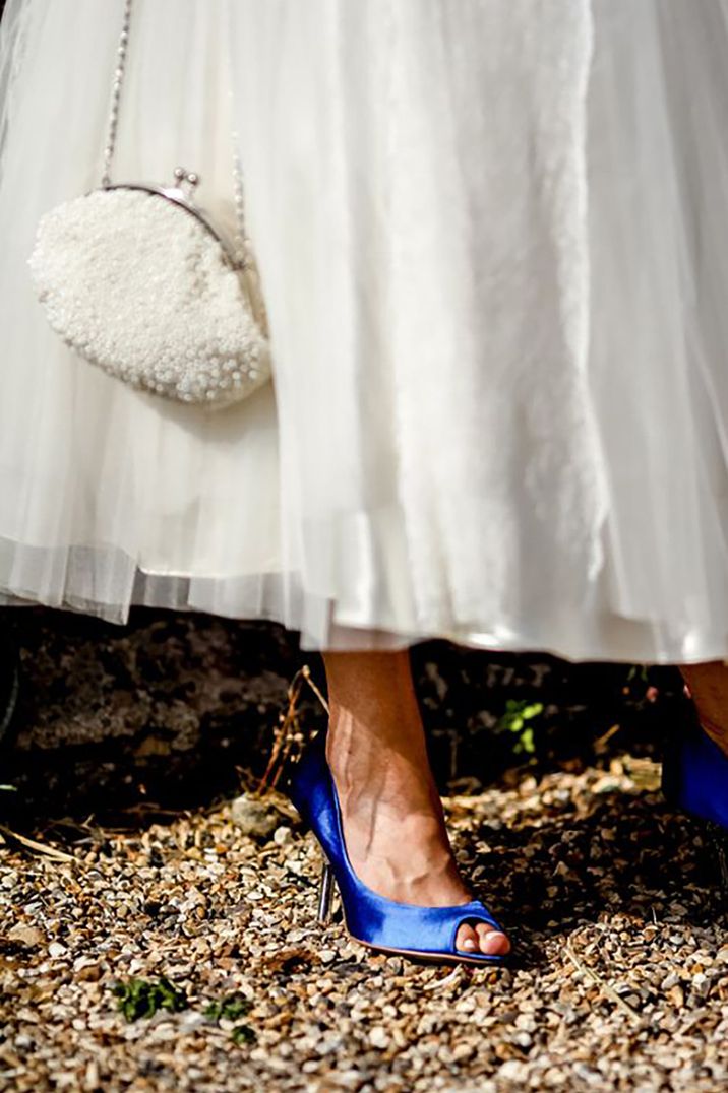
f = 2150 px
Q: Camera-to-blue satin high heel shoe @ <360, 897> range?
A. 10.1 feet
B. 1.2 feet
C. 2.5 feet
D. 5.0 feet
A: D. 5.0 feet
